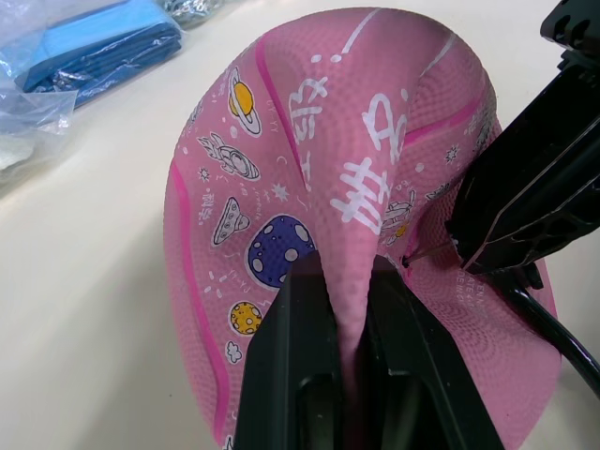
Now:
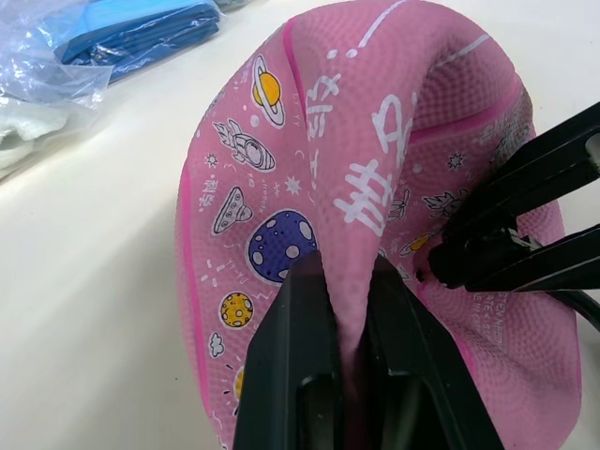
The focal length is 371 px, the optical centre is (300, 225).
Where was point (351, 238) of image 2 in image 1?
moved
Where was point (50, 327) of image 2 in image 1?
[36, 359]
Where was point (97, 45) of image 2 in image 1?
[59, 71]
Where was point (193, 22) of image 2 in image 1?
[155, 42]
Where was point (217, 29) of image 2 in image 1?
[179, 47]
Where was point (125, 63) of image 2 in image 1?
[89, 87]
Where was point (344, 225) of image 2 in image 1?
moved
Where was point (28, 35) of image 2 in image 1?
out of view
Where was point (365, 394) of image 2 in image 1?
on the gripper
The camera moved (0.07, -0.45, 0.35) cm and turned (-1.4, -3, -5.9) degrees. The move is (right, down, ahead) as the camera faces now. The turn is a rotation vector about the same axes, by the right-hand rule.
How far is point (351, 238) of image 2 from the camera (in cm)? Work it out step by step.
Same point in image 1: it moved, so can't triangulate
Estimated depth ≈ 6.3 cm
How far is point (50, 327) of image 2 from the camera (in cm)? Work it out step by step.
Same point in image 1: (36, 359)
Lens distortion: small
With the camera's turn undone = (36, 359) rotated by (1.4, 3, 5.9) degrees = (55, 319)
Disparity in y = 319 - 327 = -8 px, too small to triangulate
Estimated depth ≈ 23.3 cm
